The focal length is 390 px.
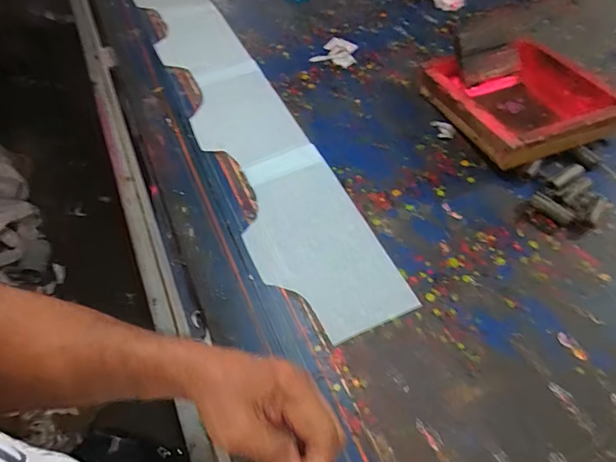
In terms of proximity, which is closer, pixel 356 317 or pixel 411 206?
pixel 356 317

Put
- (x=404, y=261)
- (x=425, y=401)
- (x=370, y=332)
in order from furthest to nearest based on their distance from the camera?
(x=404, y=261) > (x=370, y=332) > (x=425, y=401)

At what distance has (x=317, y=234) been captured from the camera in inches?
22.18

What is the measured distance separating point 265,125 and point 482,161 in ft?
1.222

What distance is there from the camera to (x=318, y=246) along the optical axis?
0.552 metres

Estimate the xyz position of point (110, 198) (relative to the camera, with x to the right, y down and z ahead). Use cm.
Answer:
(-99.3, -16.5, 201.7)

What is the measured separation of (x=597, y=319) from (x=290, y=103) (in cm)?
59.3

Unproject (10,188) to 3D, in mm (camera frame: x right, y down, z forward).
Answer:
(-1512, -216, 2066)

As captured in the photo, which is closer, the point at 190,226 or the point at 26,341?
the point at 26,341

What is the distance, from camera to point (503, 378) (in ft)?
1.413

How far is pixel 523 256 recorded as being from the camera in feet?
1.689

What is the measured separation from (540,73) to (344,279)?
0.556 meters

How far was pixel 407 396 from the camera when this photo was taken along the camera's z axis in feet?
1.412

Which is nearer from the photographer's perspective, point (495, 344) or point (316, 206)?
point (495, 344)

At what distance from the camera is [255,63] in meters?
0.814

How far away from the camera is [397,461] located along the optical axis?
15.64 inches

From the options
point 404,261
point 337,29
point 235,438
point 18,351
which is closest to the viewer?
point 235,438

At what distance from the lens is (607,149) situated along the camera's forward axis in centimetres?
61.9

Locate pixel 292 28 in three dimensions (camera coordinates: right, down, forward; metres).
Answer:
(-0.034, -0.464, 0.900)

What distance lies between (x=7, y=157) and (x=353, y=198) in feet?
7.467

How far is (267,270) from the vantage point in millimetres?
535

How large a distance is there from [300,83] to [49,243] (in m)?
1.691

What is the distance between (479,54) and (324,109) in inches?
11.59
